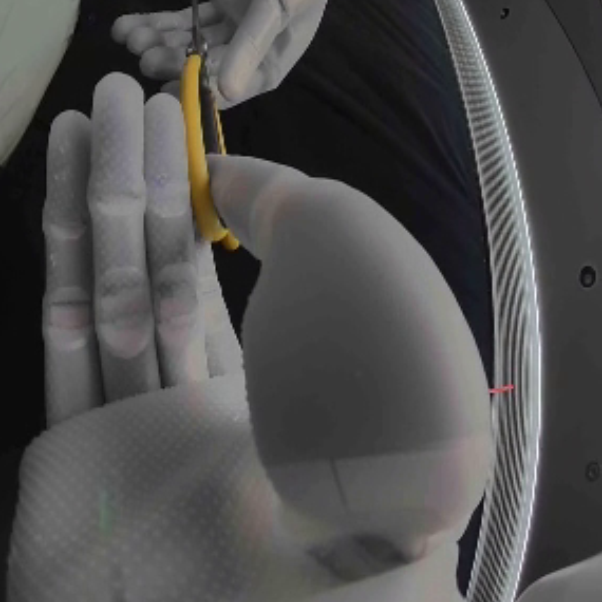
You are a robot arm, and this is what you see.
Taking the spot at 281,113 as the reference, how far behind it is the spot at 459,182 in depth? Tell me briefly.
by 51.0cm

How far are the spot at 281,113 and the spot at 448,201 from each other? Answer in a sentence.
I get 84.8cm.

whats closer to the camera the spot at 343,30 or the spot at 39,155
Tell me briefly.
the spot at 39,155

Give me the range from the camera to the spot at 39,28. Tell me briefly.
Roughly 4.1cm from the viewpoint.

What's the range from the camera to the spot at 493,197? Tell me briefly.
126.3cm from the camera.

What distance separates the spot at 448,201 from the camera? Tell me briefly.
About 117.0cm.

The spot at 343,30 from the spot at 493,197, distance? Tell me briefly.
99.6cm

